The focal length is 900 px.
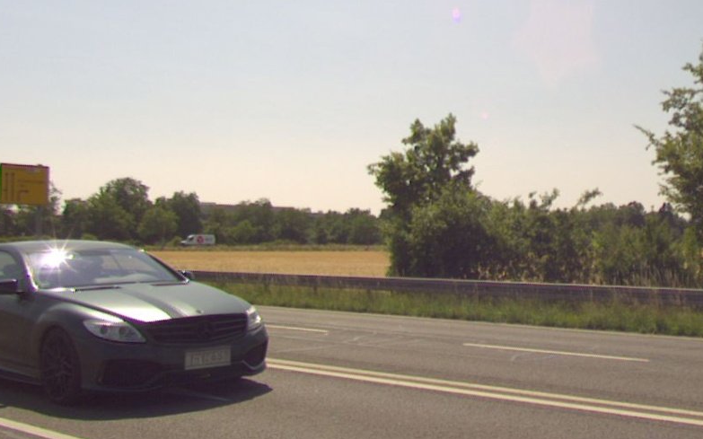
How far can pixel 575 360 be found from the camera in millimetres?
11061

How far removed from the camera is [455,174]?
27.6 meters

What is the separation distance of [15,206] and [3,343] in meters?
36.9

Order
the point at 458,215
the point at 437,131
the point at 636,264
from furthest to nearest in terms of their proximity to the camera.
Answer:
1. the point at 437,131
2. the point at 458,215
3. the point at 636,264

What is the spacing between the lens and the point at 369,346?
42.2ft

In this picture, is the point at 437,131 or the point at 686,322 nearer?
the point at 686,322

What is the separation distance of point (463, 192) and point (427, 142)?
3.22 metres

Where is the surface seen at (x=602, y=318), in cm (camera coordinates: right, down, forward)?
(465, 178, 1609)

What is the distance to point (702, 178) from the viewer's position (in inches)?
787

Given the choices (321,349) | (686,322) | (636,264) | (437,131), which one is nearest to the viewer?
(321,349)

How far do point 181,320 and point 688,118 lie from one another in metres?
15.0

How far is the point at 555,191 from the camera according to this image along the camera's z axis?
2443 cm

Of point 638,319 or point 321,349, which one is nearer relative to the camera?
point 321,349

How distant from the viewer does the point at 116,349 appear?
911 centimetres

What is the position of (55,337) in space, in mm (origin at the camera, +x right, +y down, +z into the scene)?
(-2714, 1072, 9033)

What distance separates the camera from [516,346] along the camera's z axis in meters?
12.8

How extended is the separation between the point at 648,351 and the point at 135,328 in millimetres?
6980

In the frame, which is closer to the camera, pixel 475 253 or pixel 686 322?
pixel 686 322

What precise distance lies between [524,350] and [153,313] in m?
5.17

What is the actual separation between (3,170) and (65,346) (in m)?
37.3

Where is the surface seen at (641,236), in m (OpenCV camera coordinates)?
(7.31, 0.43, 21.77)

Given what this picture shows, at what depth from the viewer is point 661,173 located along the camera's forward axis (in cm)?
2099

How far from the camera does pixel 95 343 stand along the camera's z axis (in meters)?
9.11
